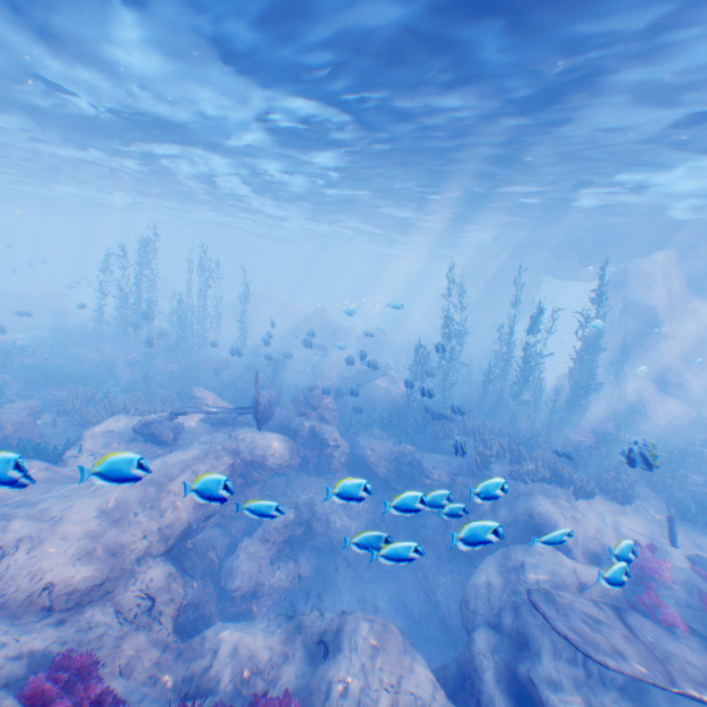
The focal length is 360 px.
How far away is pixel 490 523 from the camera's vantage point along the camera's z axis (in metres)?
4.66

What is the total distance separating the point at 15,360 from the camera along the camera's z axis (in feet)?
63.3

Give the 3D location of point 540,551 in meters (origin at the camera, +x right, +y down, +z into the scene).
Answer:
(4.87, 5.17, 9.49)

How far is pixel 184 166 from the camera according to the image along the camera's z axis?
2202 centimetres

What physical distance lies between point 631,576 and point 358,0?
15.4m

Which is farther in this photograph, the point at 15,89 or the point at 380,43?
the point at 15,89

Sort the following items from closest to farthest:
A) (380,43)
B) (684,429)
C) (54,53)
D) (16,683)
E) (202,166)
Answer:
(16,683) < (380,43) < (54,53) < (684,429) < (202,166)

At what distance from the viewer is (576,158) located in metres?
15.1

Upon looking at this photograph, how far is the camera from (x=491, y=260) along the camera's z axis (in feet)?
115

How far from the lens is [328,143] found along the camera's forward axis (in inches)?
642

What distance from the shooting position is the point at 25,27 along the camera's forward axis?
10403mm

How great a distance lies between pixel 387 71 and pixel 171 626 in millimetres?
14952

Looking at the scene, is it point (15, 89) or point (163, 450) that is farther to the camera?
point (15, 89)

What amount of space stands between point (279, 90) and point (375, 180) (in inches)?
362

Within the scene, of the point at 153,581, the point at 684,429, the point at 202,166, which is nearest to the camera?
the point at 153,581

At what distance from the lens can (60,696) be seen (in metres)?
4.83

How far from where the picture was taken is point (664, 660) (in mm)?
6283

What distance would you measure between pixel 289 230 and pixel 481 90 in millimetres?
34069

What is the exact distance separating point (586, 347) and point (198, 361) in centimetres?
1925

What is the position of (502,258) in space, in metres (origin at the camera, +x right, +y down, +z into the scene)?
(13.97, -8.98, 34.07)

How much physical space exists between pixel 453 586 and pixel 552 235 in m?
25.4

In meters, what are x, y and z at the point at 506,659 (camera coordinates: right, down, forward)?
(3.12, 6.24, 7.44)

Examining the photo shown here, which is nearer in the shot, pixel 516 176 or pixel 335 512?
pixel 335 512
